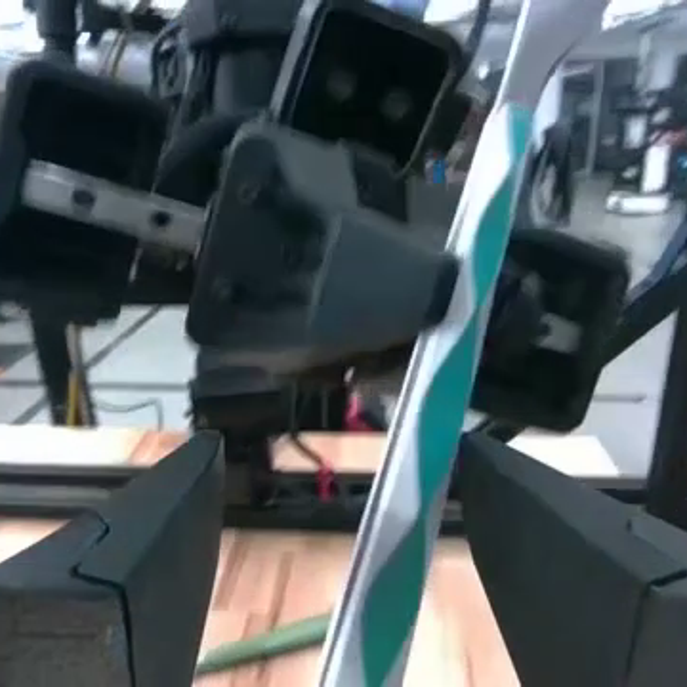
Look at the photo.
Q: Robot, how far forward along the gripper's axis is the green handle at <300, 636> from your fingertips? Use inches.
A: approximately 9.3 inches
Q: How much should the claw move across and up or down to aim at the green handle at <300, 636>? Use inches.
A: left 0.0 inches / down 10.9 inches
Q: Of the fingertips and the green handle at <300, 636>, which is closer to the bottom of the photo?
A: the green handle at <300, 636>
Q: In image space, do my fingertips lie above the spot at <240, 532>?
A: yes
